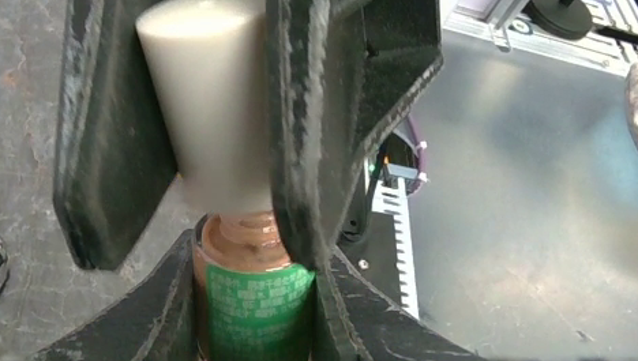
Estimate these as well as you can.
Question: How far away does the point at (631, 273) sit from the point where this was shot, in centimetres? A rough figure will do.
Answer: About 65 centimetres from the camera.

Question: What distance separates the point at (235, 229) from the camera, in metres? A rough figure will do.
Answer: Roughly 0.10 metres.

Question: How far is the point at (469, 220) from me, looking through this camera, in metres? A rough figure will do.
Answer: Close to 0.62 metres.

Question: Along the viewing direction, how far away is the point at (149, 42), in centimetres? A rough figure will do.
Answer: Roughly 8 centimetres from the viewpoint.

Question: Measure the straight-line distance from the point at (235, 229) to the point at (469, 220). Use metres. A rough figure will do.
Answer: 0.54 metres

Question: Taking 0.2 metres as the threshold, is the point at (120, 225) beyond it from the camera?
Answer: no

